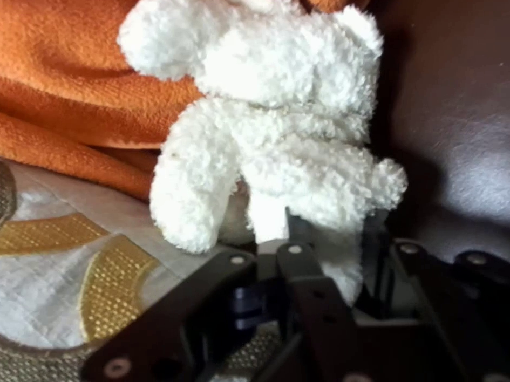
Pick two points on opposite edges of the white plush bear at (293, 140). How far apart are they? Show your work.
Actual span: about 10.1 cm
Edges: (157, 164), (367, 128)
Span in pixels = sqrt((367 - 157)^2 + (164 - 128)^2) = 213 px
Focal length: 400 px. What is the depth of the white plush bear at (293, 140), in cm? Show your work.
Depth = focal length * actual span / span in pixels = 400 * 10.1 / 213 = 19.0 cm
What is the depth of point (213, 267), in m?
0.116
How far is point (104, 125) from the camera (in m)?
0.203
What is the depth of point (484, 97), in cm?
19.5
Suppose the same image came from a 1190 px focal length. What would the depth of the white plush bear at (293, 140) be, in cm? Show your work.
Depth = focal length * actual span / span in pixels = 1190 * 10.1 / 213 = 56.4 cm
